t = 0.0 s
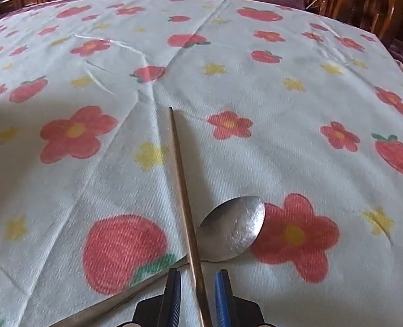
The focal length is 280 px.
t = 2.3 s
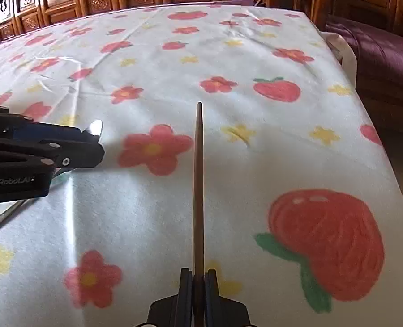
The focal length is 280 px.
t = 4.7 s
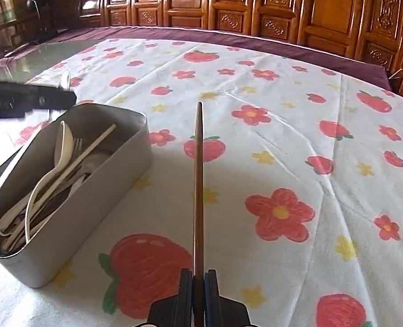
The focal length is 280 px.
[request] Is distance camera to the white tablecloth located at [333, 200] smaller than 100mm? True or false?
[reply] False.
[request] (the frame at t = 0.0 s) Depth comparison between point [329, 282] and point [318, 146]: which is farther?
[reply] Point [318, 146].
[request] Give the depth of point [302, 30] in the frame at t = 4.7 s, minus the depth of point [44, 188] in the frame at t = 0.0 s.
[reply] 917mm.
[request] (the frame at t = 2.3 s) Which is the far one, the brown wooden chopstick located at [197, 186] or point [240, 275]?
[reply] The brown wooden chopstick located at [197, 186].
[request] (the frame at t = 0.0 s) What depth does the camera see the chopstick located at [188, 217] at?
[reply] 153mm.
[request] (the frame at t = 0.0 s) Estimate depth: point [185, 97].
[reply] 236mm.
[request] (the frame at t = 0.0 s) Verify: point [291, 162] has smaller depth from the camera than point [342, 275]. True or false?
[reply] False.
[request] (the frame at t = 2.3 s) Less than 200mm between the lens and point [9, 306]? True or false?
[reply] True.
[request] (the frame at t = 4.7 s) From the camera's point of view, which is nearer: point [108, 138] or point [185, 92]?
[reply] Point [108, 138].
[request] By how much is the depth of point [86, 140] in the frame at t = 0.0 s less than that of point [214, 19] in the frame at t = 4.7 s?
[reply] 1049mm.
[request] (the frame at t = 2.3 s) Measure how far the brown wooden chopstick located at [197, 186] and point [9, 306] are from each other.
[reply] 140mm.
